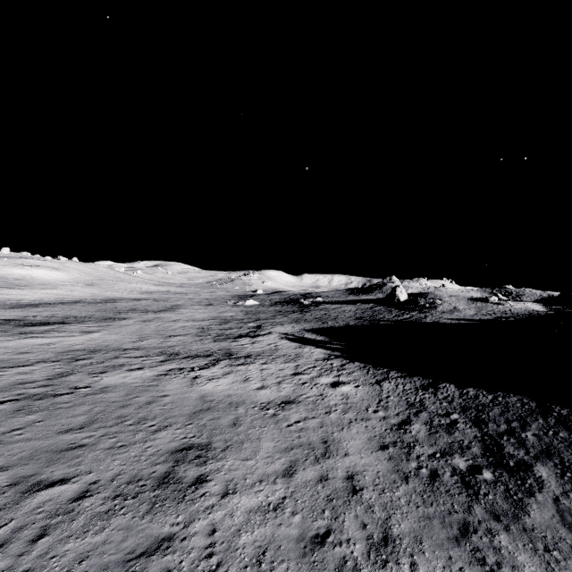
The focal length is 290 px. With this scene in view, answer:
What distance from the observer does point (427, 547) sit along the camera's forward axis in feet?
24.3

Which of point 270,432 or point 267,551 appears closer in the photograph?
point 267,551

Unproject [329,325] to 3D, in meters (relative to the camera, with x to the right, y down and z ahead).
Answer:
(6.15, 5.65, 40.59)

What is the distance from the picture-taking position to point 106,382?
55.0 feet

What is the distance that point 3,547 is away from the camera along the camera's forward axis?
6.64m

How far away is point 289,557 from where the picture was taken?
22.7ft

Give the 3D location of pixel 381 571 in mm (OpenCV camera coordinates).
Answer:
(2233, 6700, 6711)

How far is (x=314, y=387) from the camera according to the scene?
1819cm

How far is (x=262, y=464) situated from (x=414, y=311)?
44.8 meters

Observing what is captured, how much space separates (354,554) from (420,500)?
126 inches

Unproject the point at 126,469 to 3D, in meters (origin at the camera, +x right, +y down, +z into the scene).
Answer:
(-5.32, 6.13, 9.54)

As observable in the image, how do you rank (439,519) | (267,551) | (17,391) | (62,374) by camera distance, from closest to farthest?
1. (267,551)
2. (439,519)
3. (17,391)
4. (62,374)

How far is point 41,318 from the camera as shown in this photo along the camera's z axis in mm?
34406

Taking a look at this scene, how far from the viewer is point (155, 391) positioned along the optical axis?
15898mm

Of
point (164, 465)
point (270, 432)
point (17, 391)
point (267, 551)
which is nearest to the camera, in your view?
point (267, 551)

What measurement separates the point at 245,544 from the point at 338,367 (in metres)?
16.3

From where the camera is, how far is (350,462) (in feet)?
35.4

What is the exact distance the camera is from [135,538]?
280 inches

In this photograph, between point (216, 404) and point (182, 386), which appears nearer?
point (216, 404)

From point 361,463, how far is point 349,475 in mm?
984

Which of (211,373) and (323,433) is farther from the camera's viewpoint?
(211,373)

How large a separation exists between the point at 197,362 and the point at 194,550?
51.3ft

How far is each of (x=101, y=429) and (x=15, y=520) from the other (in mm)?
4500
